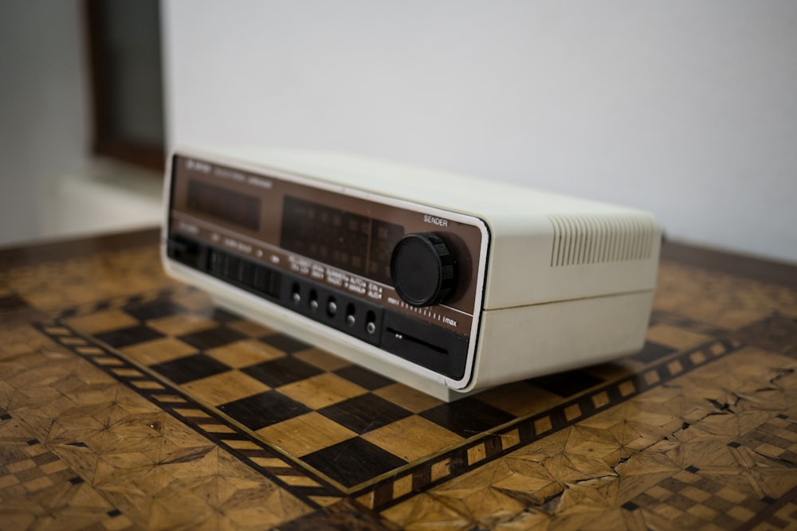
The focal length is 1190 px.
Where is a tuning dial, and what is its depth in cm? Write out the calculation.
Location: (422, 269)
Opposite edges: (417, 233), (428, 305)
Span in pixels = sqrt((428 - 417)**2 + (305 - 233)**2) = 73 px
Real span ~ 3.7 cm
Depth = focal length * real span / span in pixels = 1190 * 3.7 / 73 = 60.3 cm
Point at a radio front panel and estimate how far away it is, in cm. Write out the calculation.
Location: (336, 257)
Opposite edges: (169, 195), (480, 312)
Span in pixels = sqrt((480 - 169)**2 + (312 - 195)**2) = 332 px
Real span ~ 18.4 cm
Depth = focal length * real span / span in pixels = 1190 * 18.4 / 332 = 66.0 cm
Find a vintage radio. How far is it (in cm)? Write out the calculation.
Location: (413, 264)
Opposite edges: (166, 220), (648, 308)
Span in pixels = sqrt((648 - 166)**2 + (308 - 220)**2) = 490 px
Real span ~ 26.6 cm
Depth = focal length * real span / span in pixels = 1190 * 26.6 / 490 = 64.6 cm
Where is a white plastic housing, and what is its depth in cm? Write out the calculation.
Location: (524, 272)
Opposite edges: (166, 212), (652, 296)
Span in pixels = sqrt((652 - 166)**2 + (296 - 212)**2) = 493 px
Real span ~ 26.4 cm
Depth = focal length * real span / span in pixels = 1190 * 26.4 / 493 = 63.7 cm
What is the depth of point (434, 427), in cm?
61.2
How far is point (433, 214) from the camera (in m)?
0.609
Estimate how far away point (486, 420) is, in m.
0.620
